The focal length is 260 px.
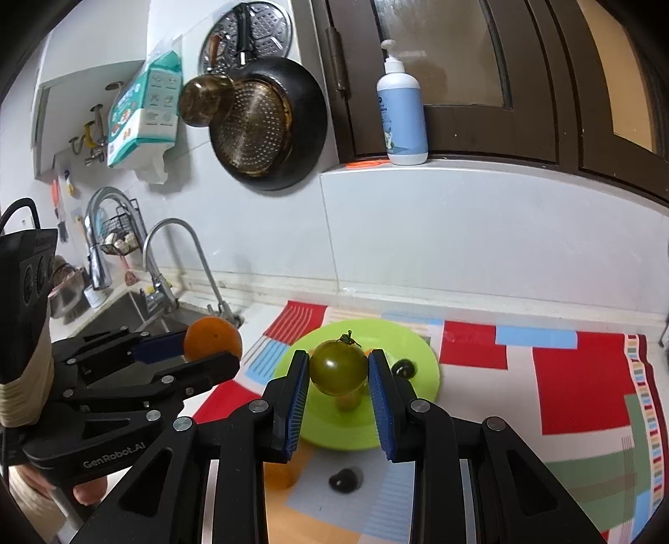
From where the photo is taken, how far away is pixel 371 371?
107mm

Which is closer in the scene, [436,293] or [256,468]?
[256,468]

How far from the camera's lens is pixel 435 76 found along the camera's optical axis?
0.274 meters

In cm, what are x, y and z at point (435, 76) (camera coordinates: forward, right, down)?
(27.3, 14.9, -32.2)

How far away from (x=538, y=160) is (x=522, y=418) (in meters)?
0.354

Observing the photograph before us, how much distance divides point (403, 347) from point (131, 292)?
100.2 cm

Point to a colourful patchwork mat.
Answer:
[581,389]

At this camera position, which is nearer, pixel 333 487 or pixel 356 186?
pixel 333 487

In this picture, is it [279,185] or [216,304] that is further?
[216,304]

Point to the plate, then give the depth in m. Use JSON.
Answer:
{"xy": [422, 373], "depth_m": 0.300}

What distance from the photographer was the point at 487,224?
293mm

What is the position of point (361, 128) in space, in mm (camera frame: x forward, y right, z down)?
(349, 36, -251)

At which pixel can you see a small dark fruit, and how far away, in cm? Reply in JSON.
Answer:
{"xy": [402, 367], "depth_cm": 29.9}

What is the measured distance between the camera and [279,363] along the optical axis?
34.7 centimetres

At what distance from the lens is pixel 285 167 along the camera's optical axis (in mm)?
329

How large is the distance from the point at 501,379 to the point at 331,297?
30.4 centimetres

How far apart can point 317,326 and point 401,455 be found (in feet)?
1.204

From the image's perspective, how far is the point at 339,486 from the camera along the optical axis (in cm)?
19.1

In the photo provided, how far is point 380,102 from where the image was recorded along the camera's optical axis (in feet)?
0.897

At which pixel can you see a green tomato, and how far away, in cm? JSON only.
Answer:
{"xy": [338, 367], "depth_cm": 10.8}

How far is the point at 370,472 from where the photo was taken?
0.707 ft
